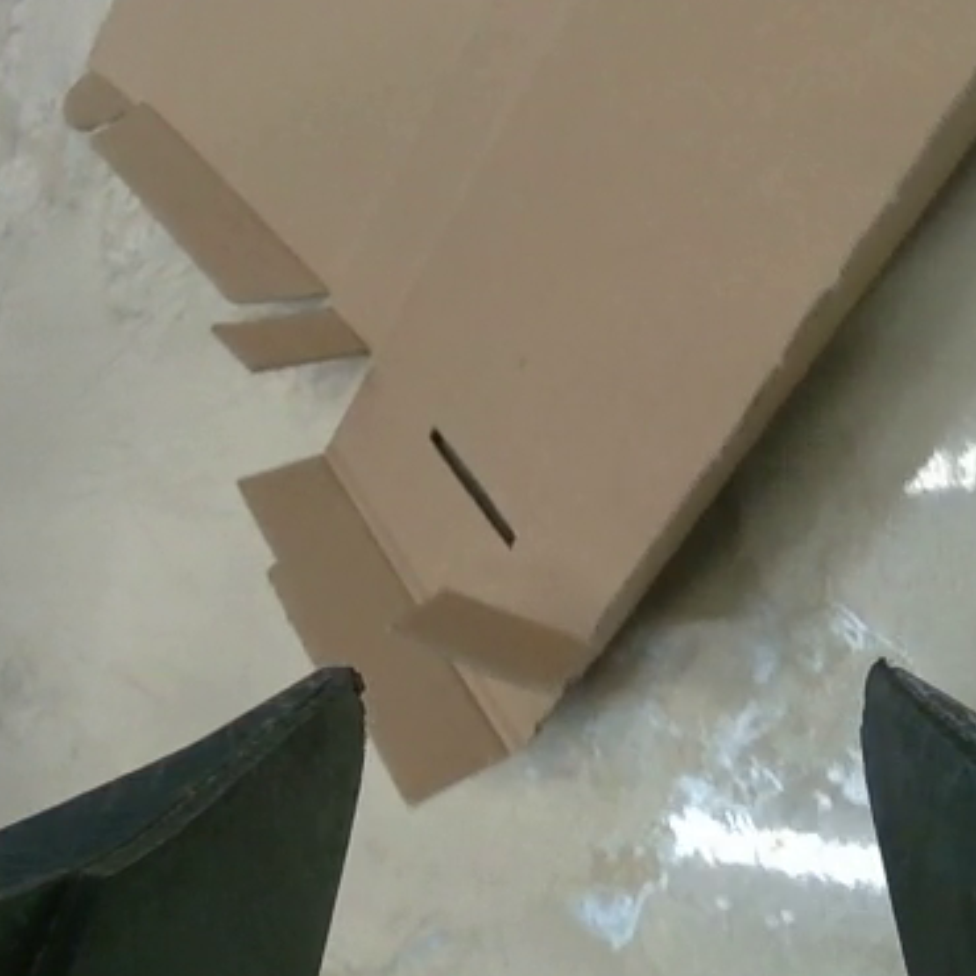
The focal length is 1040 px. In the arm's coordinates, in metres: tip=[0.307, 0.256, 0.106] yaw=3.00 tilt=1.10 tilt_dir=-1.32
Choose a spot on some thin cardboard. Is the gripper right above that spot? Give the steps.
Thin cardboard: at (581, 170)
Where the gripper would land: (868, 683)
Gap right in the picture: about -0.071 m
Gap up in the picture: about 0.132 m
Picture right, in the arm's axes = (cos(yaw), sin(yaw)) = (cos(3.00), sin(3.00)) = (-0.990, 0.141)
Picture up, in the arm's axes = (-sin(yaw), cos(yaw)) = (-0.141, -0.990)
Move = gap right * picture right + gap up * picture up = -0.071 * (-0.990, 0.141) + 0.132 * (-0.141, -0.990) = (0.052, -0.141) m
Goal = tip + move = (0.307, 0.256) + (0.052, -0.141) = (0.359, 0.115) m
Length of the move = sqrt(0.052^2 + (-0.141)^2) = 0.150 m
Lined up (within 0.02 m)? 0.150 >= 0.02, so no
